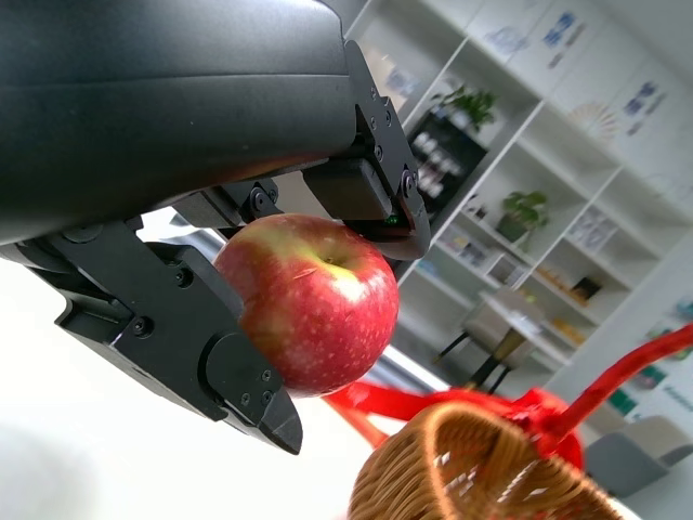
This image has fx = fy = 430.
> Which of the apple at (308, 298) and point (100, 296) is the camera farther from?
the apple at (308, 298)
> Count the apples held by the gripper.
The gripper is holding one apple.
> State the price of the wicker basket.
Can't tell from the photo
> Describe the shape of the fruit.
Roughly round
